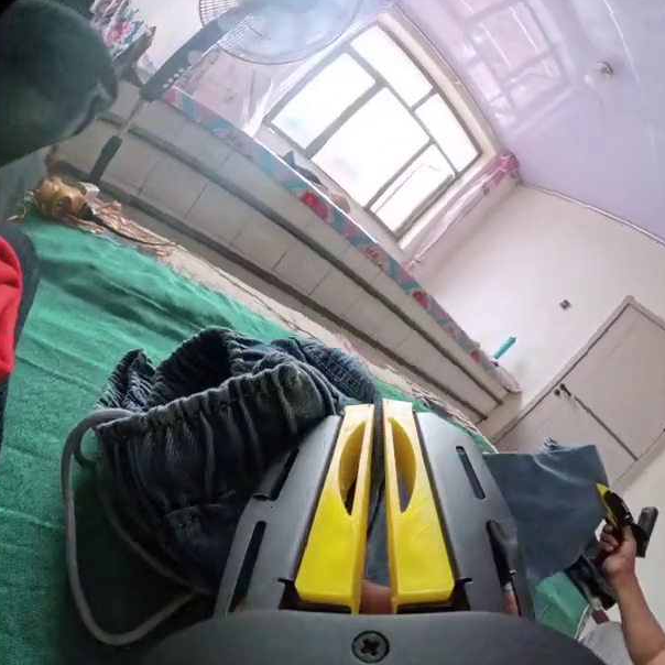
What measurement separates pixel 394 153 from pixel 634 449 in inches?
155.36

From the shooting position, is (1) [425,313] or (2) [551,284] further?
(2) [551,284]

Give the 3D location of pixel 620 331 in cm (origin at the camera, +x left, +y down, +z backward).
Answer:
(-261.2, -17.9, -209.3)

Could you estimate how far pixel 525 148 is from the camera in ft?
10.259

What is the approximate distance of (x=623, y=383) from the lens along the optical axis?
74.06 inches

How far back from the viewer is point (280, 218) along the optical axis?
135.6cm

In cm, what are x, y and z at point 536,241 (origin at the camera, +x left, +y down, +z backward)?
(-238.0, -123.5, -322.3)

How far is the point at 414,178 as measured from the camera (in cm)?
372.2

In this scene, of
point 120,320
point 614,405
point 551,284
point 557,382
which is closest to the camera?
point 120,320

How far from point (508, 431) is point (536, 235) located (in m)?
2.469

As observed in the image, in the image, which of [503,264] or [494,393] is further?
[503,264]

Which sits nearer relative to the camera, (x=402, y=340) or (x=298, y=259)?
(x=298, y=259)

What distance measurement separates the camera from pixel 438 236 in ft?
12.588

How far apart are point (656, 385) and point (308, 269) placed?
2.869m

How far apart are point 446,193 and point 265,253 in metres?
3.395

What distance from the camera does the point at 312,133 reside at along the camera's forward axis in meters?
3.109

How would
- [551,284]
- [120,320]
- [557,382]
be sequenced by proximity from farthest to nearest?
[551,284]
[557,382]
[120,320]

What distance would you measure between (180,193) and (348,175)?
272.3 centimetres

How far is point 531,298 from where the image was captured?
9.676ft

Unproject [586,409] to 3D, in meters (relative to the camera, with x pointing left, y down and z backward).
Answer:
(-2.176, 0.547, -2.029)

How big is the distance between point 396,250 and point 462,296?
101.9 cm

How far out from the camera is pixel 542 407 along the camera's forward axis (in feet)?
7.644

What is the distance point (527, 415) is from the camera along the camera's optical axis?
239.2 cm
